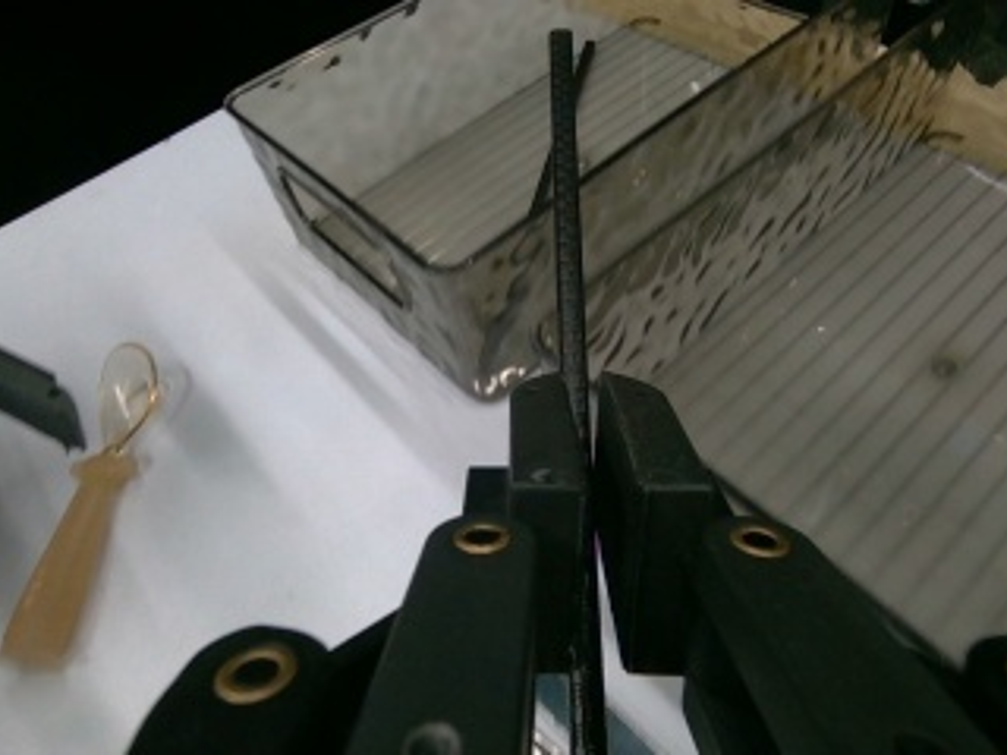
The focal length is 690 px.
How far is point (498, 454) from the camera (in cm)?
25.5
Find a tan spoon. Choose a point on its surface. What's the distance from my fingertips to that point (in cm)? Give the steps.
Where the fingertips would meet: at (565, 430), depth ≈ 11.2 cm
Tan spoon: at (83, 520), depth ≈ 24.9 cm
Ahead = object depth - fingertip depth = 24.9 - 11.2 = 13.7 cm
Right of the fingertips ≈ -16.6 cm
Down from the fingertips ≈ 4.3 cm
Total distance = sqrt(ahead^2 + right^2 + down^2) = sqrt(13.7^2 + (-16.6)^2 + 4.3^2) = 21.9 cm
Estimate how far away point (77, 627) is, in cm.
23.3
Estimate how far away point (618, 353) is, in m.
0.231
